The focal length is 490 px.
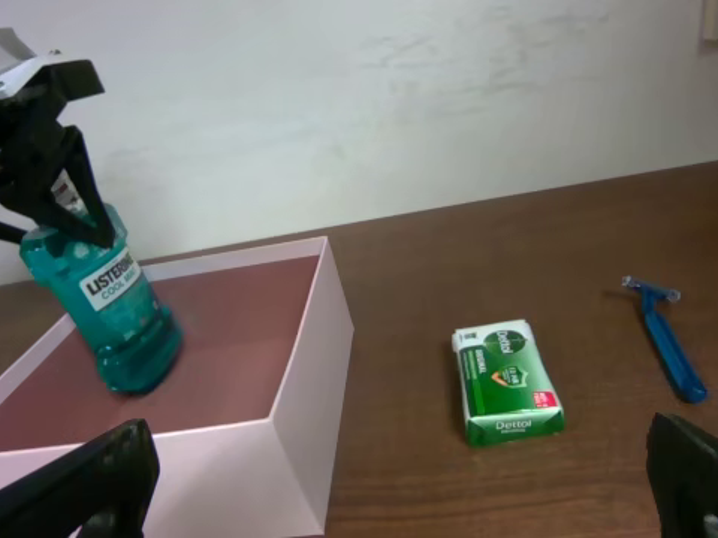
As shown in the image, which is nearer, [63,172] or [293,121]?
[63,172]

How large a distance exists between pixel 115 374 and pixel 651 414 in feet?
1.204

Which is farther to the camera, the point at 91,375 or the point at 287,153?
the point at 287,153

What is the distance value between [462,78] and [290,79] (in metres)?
0.198

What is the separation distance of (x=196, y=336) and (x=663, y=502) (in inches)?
16.47

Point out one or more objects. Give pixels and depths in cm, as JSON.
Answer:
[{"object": "blue razor", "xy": [666, 342], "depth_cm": 31.6}, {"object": "green Dettol soap box", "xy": [509, 383], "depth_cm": 29.5}, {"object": "bottle", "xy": [117, 313], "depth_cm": 35.6}]

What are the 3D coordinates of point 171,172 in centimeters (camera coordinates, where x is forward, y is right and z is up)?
(63.2, -23.8, 12.3)

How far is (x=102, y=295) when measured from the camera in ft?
1.136

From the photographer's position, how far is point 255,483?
9.54 inches

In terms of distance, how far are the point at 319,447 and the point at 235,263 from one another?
18.0 centimetres

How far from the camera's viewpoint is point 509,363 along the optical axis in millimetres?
308

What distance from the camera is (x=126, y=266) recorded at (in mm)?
364

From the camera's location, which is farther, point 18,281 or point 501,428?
point 18,281

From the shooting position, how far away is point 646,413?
283mm

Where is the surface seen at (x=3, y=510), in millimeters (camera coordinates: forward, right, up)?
(67, -47, -32)

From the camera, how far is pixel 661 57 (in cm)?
52.0

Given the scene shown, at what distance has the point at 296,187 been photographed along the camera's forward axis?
0.629 m

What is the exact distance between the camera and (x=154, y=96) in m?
0.585
